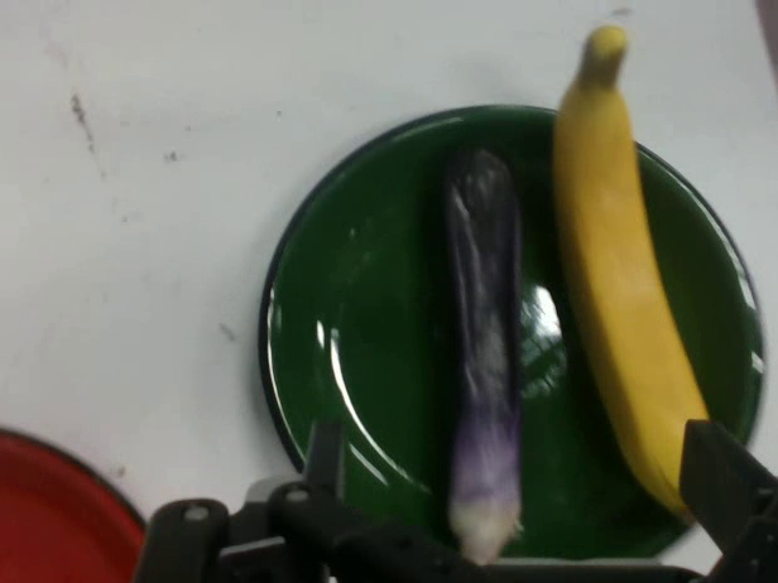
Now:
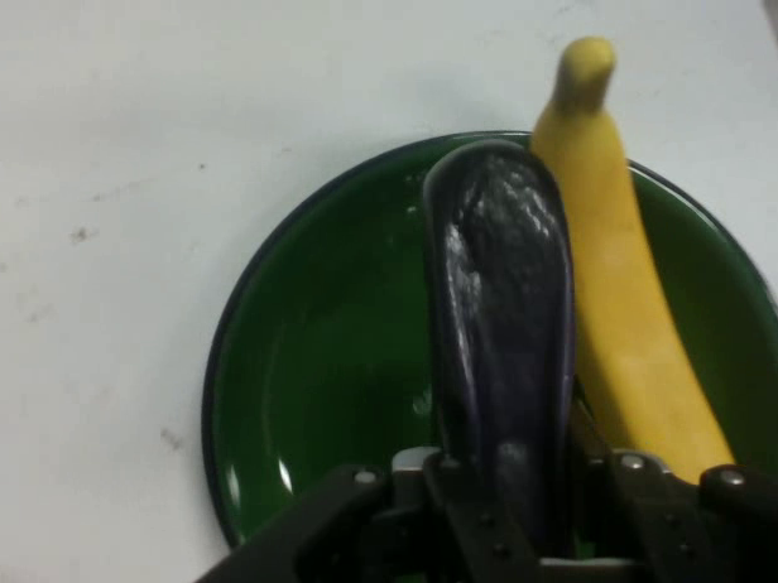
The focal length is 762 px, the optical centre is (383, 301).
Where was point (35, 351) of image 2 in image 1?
[123, 246]
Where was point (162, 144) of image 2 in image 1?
[247, 91]
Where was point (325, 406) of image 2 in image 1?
[357, 318]
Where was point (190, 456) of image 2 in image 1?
[240, 345]
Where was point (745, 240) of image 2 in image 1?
[730, 226]
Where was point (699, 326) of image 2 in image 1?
[679, 287]
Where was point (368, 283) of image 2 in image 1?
[406, 222]
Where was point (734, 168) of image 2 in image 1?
[728, 166]
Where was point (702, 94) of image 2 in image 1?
[709, 102]
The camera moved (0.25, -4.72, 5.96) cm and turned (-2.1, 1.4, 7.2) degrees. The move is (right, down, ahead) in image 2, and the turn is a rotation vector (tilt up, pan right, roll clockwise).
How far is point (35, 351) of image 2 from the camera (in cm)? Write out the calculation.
Match in image 1: (123, 246)
Lens distortion: small
Without the rotation = (123, 246) rotated by (2.1, -1.4, -7.2) degrees = (95, 252)
Disparity in y = 252 - 351 = -99 px
Pixels from centre = 252 - 301 = -49 px
Depth = (focal length * move down - pixels from centre * move ahead) / disparity = (762 * (-4.72) - (-49) * 5.96) / (-99) = (-3596.64 - (-292.04)) / (-99) = -3304.6 / (-99) = 33.4 cm
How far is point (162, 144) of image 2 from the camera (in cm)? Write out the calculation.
Match in image 1: (247, 91)
Lens distortion: small
Without the rotation = (247, 91) rotated by (2.1, -1.4, -7.2) degrees = (199, 80)
Disparity in y = 80 - 144 = -64 px
Pixels from centre = 80 - 301 = -221 px
Depth = (focal length * move down - pixels from centre * move ahead) / disparity = (762 * (-4.72) - (-221) * 5.96) / (-64) = (-3596.64 - (-1317.16)) / (-64) = -2279.48 / (-64) = 35.6 cm
